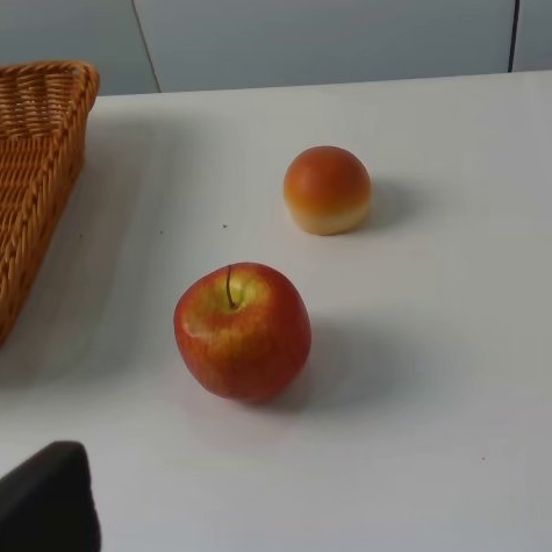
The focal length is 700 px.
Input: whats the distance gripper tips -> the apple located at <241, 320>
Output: 27.7 cm in a straight line.
